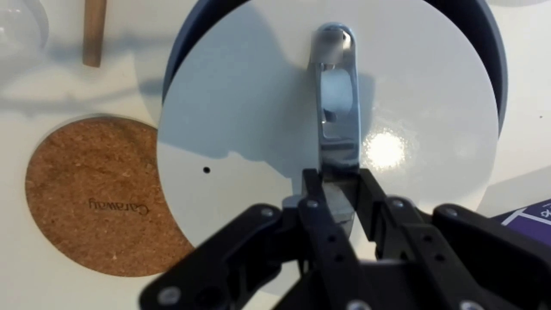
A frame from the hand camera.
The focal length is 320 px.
(1) Say which is more distant from the camera: the surface at (291, 162) or the surface at (156, 188). Answer in a sentence.
Solution: The surface at (156, 188) is further away.
(2) From the surface at (204, 40), how far is the surface at (156, 188)? No need to be exact. Tell me briefly.
Solution: Just about 19 centimeters.
(3) Of the surface at (204, 40) and the surface at (510, 79), which one is farther from the camera? Answer in a sentence.
Solution: The surface at (510, 79), it's more distant.
